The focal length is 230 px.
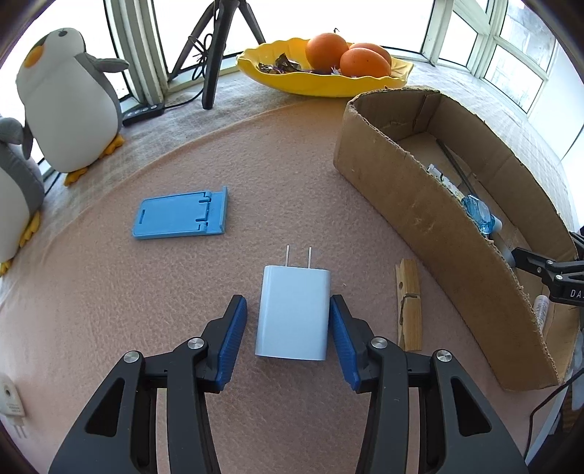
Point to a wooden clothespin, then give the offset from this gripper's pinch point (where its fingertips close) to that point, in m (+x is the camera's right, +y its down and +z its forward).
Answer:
(408, 302), offset (0.071, 0.001, -0.016)

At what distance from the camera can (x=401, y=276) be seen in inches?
4.92

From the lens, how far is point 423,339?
11.3 cm

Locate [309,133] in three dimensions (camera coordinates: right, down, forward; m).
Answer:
(0.021, -0.106, 0.199)

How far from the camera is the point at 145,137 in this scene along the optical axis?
0.684 feet

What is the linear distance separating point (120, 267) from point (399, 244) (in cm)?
20.3

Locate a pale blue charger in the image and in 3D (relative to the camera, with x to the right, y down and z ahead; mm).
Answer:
[292,313], at (2, 34, 105)

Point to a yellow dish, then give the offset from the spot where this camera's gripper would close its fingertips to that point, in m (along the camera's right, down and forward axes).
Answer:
[321,80], offset (0.034, -0.194, 0.047)

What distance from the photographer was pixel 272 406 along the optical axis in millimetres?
97

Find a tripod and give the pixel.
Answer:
[215, 54]

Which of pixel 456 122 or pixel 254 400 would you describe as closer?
pixel 254 400

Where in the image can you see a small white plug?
[11,401]

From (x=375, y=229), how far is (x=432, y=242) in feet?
0.144

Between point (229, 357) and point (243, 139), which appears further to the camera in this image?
point (243, 139)

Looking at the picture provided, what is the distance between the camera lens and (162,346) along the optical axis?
10.9 cm

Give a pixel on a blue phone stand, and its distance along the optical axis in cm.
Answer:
[182, 215], 14.8 cm

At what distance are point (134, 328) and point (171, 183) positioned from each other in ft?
0.393

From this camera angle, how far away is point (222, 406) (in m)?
0.096

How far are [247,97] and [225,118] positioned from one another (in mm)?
59

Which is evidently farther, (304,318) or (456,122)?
(456,122)

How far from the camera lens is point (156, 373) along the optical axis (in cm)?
6.0

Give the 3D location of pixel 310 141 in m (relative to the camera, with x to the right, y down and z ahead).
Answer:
(0.021, -0.093, 0.192)

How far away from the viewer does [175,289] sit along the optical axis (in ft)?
0.416
